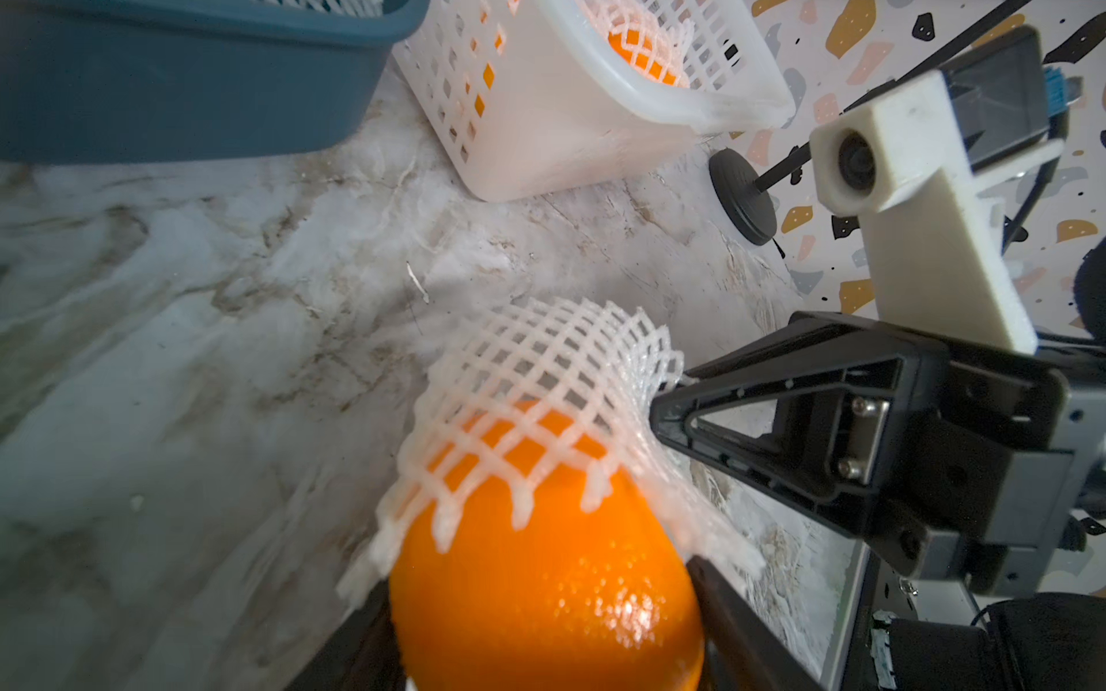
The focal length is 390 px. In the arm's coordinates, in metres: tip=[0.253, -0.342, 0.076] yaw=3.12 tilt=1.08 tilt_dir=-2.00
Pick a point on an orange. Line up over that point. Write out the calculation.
Orange: at (562, 603)
Spot straight below the gripper: (546, 578)
Gap right in the picture ≈ -0.016 m, ignoring height (the point only appears right of the landing spot because of the viewpoint)
Gap up in the picture ≈ -0.003 m
Picture right, in the arm's axes = (cos(yaw), sin(yaw)) = (cos(3.12), sin(3.12)) = (-1.000, 0.022)
Picture up, in the arm's axes = (-sin(yaw), cos(yaw)) = (-0.022, -1.000)
Move = gap right · picture right + gap up · picture up = -0.016 · (-1.000, 0.022) + (-0.003) · (-0.022, -1.000) = (0.016, 0.003) m
Goal = tip + move = (0.253, -0.342) + (0.016, 0.003) = (0.269, -0.339) m
Distance to move = √(0.016² + 0.003²) = 0.016 m
Lined up already (within 0.02 m)? 0.016 < 0.02, so yes
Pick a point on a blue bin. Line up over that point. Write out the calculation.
Blue bin: at (128, 80)
Spot straight below the gripper: (546, 578)
Gap right in the picture ≈ -0.110 m
Gap up in the picture ≈ 0.096 m
Picture right, in the arm's axes = (cos(yaw), sin(yaw)) = (cos(3.12), sin(3.12)) = (-1.000, 0.022)
Picture up, in the arm's axes = (-sin(yaw), cos(yaw)) = (-0.022, -1.000)
Move = gap right · picture right + gap up · picture up = -0.110 · (-1.000, 0.022) + 0.096 · (-0.022, -1.000) = (0.108, -0.098) m
Goal = tip + move = (0.253, -0.342) + (0.108, -0.098) = (0.361, -0.440) m
Distance to move = √(0.108² + (-0.098)²) = 0.146 m
Lined up already (within 0.02 m)? 0.146 ≥ 0.02, so no
